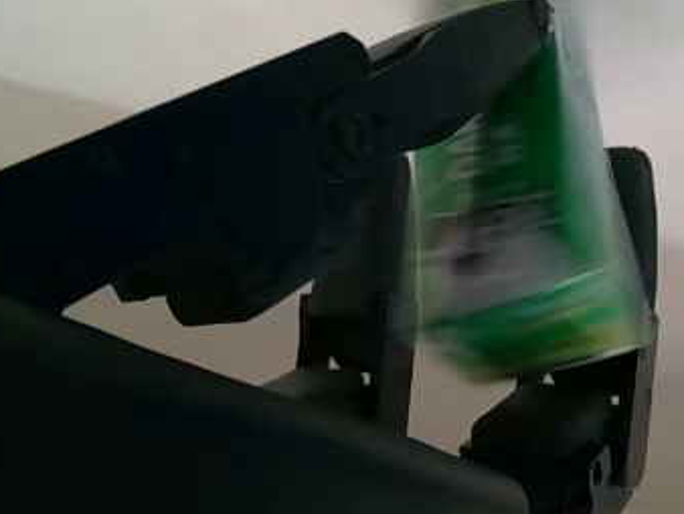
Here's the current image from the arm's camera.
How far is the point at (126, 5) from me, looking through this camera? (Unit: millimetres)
Approximately 301mm

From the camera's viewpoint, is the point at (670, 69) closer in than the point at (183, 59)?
Yes

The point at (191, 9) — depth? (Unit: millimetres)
Approximately 295mm

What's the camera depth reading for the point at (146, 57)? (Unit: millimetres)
Approximately 317mm

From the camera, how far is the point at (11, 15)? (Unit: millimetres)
Approximately 318mm

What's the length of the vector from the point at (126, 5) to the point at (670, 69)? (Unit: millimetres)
Approximately 193mm

